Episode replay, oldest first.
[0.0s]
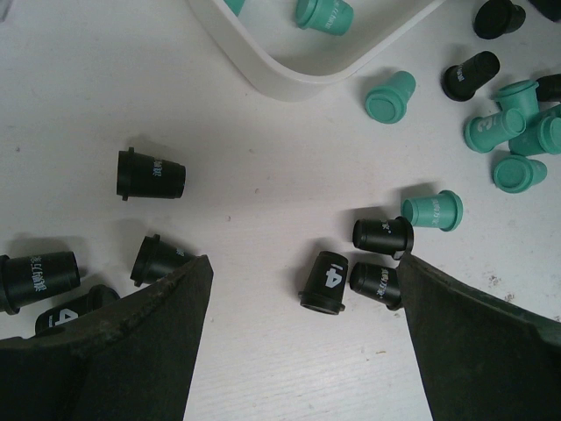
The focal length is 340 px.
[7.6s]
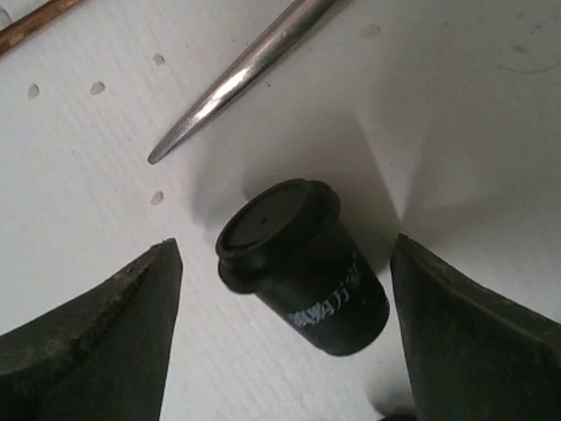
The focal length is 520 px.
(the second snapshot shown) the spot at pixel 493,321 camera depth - 3.5 in
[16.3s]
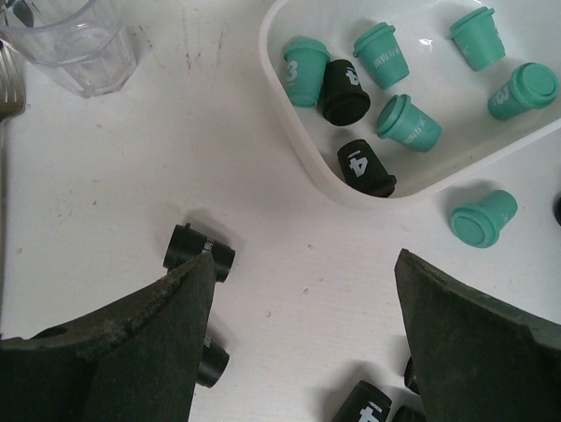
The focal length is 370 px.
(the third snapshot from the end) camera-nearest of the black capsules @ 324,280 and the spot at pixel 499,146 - the black capsules @ 324,280
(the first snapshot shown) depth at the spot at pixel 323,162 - 11.5 in
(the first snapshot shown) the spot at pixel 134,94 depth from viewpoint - 10.0 in
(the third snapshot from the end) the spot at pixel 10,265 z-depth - 7.9 in
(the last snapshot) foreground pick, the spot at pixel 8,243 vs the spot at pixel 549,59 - the spot at pixel 8,243
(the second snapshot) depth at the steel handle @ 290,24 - 5.1 in
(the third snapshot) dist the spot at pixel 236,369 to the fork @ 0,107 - 10.2 in
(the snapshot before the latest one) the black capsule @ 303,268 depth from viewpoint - 5.1 in
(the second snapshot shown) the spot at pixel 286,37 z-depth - 5.2 in
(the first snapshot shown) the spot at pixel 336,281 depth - 10.3 in
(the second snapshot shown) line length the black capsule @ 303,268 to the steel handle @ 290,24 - 2.4 in
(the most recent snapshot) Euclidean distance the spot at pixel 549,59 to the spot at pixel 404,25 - 4.9 in
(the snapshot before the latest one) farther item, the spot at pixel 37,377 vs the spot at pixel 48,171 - the spot at pixel 48,171
